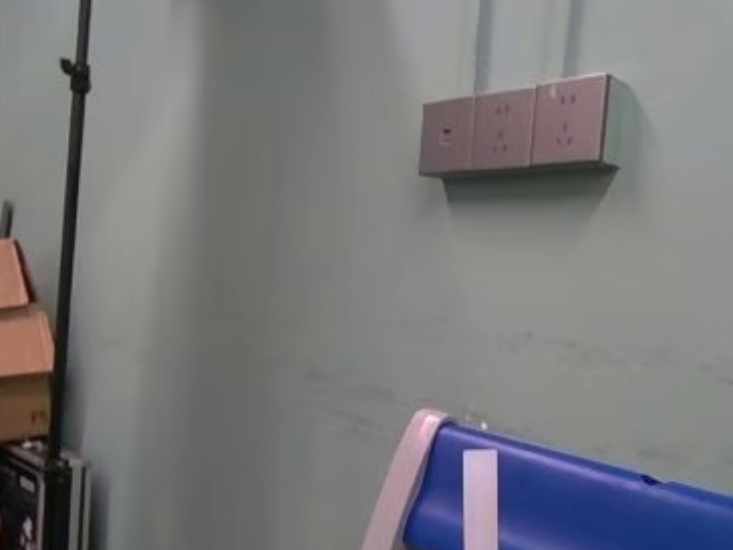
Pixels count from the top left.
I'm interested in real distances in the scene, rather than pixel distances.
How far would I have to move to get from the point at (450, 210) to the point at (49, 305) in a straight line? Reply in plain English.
Around 148.4 centimetres, point to point.
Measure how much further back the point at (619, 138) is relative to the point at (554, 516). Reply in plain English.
Looks like 43.9 centimetres.
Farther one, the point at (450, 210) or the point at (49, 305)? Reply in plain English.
The point at (49, 305) lies farther out.
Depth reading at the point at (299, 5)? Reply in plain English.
I'd estimate 127.6 centimetres.
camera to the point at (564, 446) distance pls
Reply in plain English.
I'd say 82.0 centimetres.
